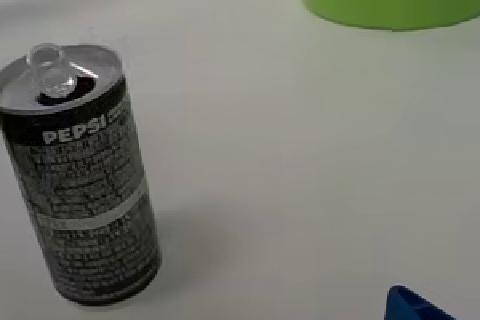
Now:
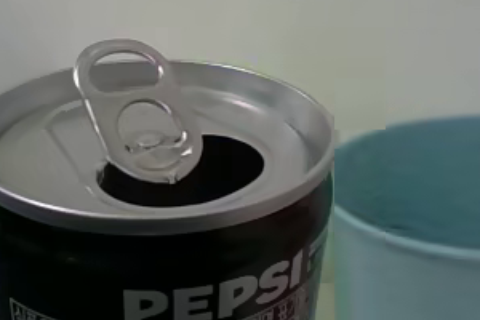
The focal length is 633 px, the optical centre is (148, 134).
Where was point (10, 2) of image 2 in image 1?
out of view
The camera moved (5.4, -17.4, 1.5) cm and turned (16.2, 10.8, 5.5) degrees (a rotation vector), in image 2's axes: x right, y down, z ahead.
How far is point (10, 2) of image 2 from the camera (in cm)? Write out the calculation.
In image 1: out of view, so can't triangulate
Depth by eye ~ 111.6 cm
